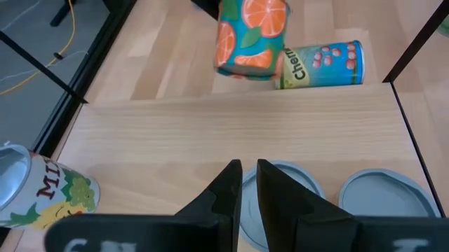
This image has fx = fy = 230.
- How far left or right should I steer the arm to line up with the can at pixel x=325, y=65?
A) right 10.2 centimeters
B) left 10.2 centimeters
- A)
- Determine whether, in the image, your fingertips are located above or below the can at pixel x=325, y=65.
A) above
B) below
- B)
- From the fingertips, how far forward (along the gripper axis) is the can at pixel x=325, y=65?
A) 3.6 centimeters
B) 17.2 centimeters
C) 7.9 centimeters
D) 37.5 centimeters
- B)
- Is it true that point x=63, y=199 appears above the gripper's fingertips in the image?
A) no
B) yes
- A)
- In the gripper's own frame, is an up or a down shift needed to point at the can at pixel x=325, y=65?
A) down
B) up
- B)
